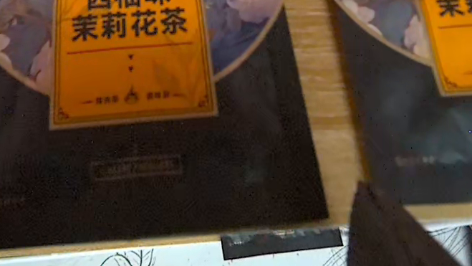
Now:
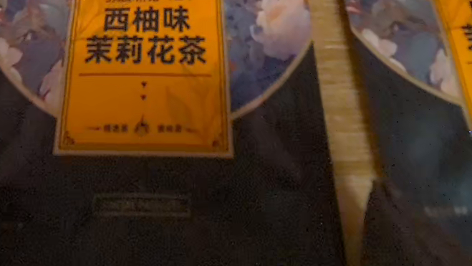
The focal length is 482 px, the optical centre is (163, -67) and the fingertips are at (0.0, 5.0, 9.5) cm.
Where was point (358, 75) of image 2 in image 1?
[338, 39]
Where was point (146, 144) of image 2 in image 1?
[137, 111]
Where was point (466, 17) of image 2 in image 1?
out of view
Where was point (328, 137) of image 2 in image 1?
[305, 95]
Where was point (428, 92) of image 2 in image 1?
[402, 54]
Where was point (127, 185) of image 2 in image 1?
[122, 150]
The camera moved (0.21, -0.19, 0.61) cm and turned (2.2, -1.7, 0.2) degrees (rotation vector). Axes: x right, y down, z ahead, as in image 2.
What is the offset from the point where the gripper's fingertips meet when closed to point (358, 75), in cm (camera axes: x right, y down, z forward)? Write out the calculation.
Match in image 1: (338, 39)
Lens distortion: small
With the camera's turn undone = (338, 39) rotated by (-2.2, 1.7, -0.2) degrees = (357, 59)
Parallax in y = 59 − 75 = -16 px
Pixels from centre = 59 − (-67) = 126 px
Depth = (focal length × move down − pixels from centre × move ahead) ÷ parallax = (482 × (-0.19) − 126 × 0.61) ÷ (-16) = (-91.58 − 76.86) ÷ (-16) = -168.44 ÷ (-16) = 10.5 cm
Right of the camera ≈ 4.3 cm
Down from the camera ≈ 2.9 cm
From the fingertips = (right, down, depth) − fingertips = (4.3, 2.9, 10.5) − (0.0, 5.0, 9.5) = (4.3, -2.1, 1.0) cm
Between the fingers? no
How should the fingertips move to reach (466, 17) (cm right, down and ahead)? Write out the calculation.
Match in image 1: out of view, so can't triangulate
Estimated depth ≈ 11.7 cm
Right of the camera = (x − centre x) × depth ÷ focal length = (466 − 163) × 11.7 ÷ 482 = 7.4 cm
Down from the camera = (y − centre y) × depth ÷ focal length = (17 − (-67)) × 11.7 ÷ 482 = 2.0 cm
From the fingertips = (right, down, depth) − fingertips = (7.4, 2.0, 11.7) − (0.0, 5.0, 9.5) = (7.4, -3.0, 2.2) cm
Between the fingers? no
